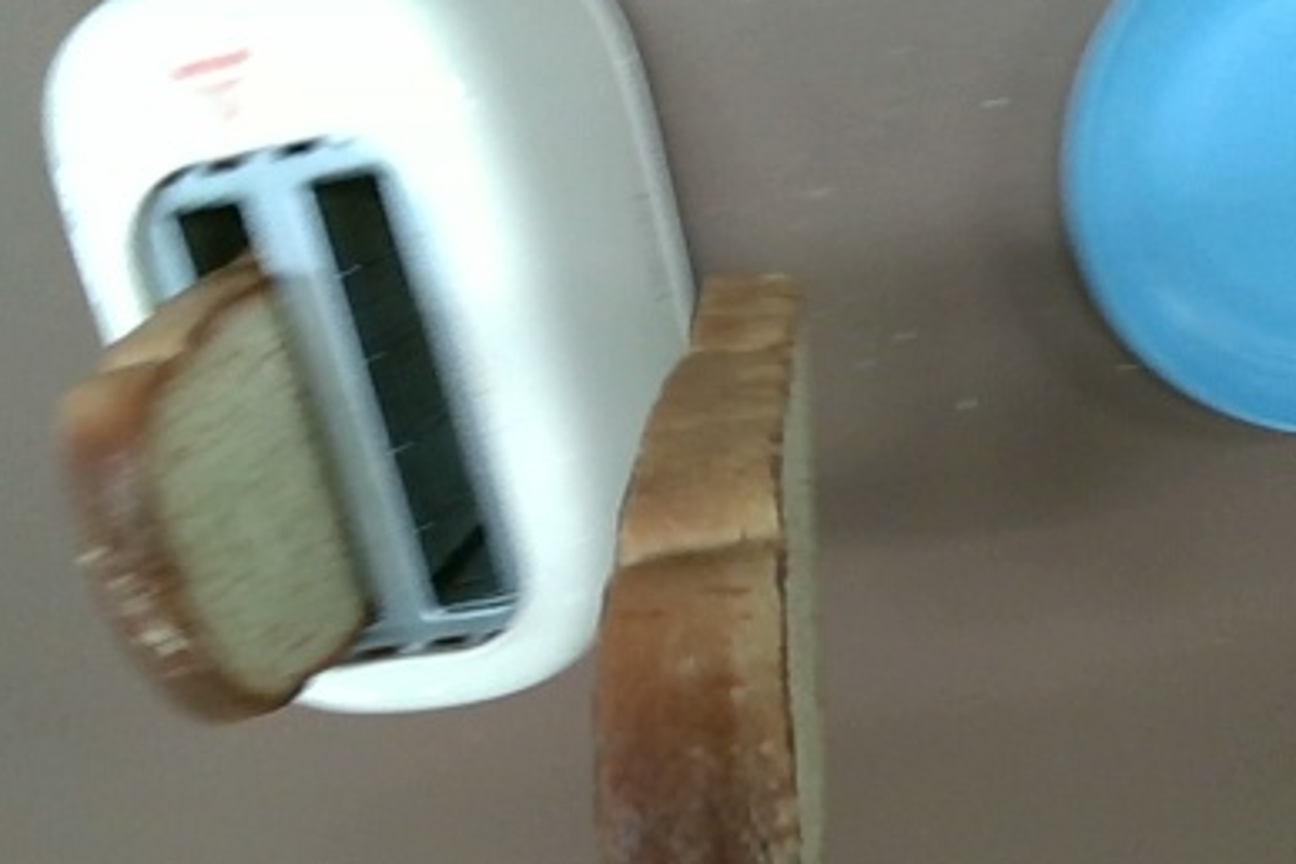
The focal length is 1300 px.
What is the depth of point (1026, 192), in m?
0.481
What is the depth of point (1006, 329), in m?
0.497
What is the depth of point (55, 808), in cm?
62.3
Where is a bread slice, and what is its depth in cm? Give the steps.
Pixel: (222, 570)
Edge pixels: (147, 323), (264, 708)
Size in the image = √((264 - 147)² + (708 - 323)²) = 402 px
True size ≈ 10.0 cm
Distance = focal length · true size / size in the image = 1300 · 10.0 / 402 = 32.3 cm
